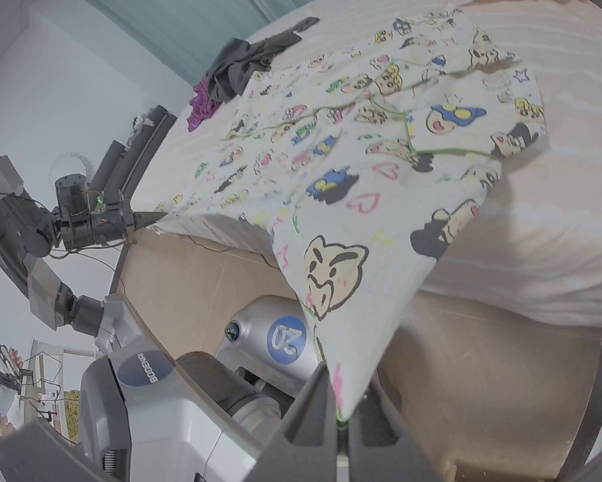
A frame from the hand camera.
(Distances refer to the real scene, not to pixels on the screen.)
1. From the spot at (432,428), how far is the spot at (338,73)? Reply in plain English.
The segment joining the spot at (432,428) and the spot at (338,73) has a length of 0.802 metres.
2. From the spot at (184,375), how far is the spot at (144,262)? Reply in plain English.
The segment joining the spot at (184,375) and the spot at (144,262) has a length of 2.141 metres.
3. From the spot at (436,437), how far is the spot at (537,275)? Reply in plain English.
The segment joining the spot at (436,437) and the spot at (537,275) has a length of 0.500 metres.
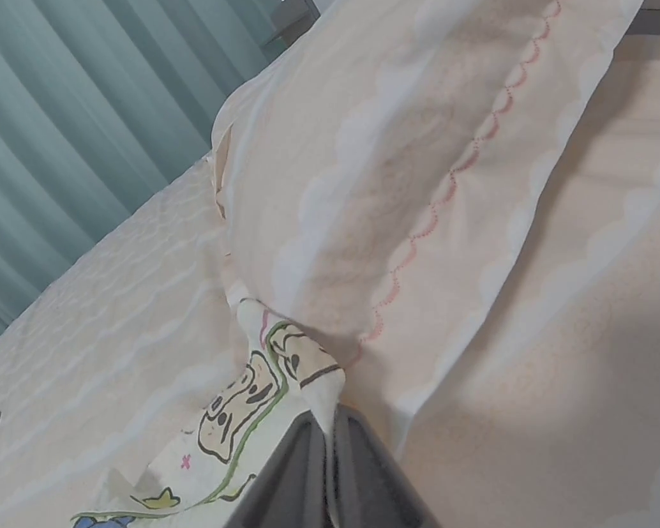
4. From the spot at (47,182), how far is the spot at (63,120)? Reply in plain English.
The segment joining the spot at (47,182) and the spot at (63,120) has a length of 0.236 metres.
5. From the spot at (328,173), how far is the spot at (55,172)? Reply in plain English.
The segment joining the spot at (328,173) and the spot at (55,172) has a length of 1.324 metres.
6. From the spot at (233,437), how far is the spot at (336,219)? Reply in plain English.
The segment joining the spot at (233,437) and the spot at (336,219) has a length of 0.091 metres.
